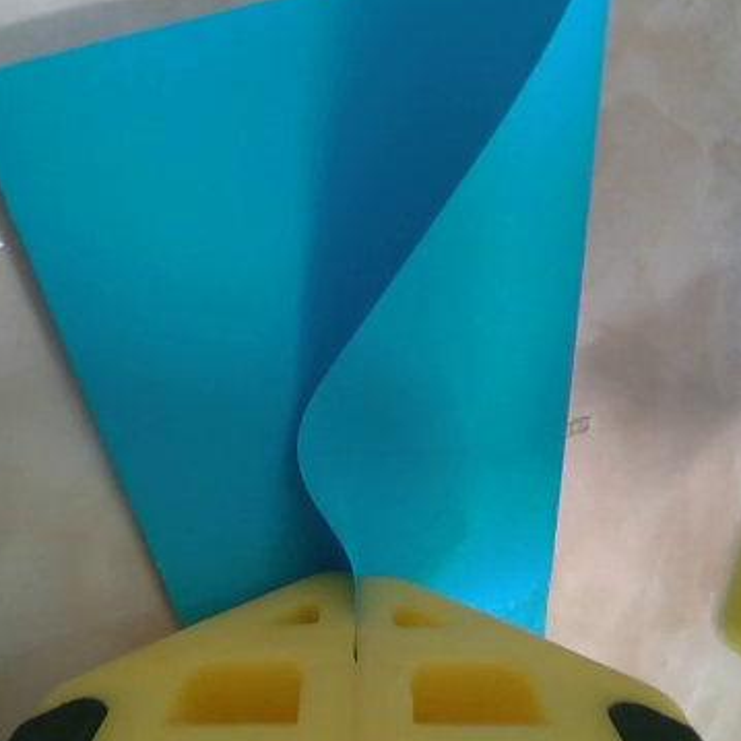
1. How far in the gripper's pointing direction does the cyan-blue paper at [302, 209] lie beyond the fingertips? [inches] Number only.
0.4
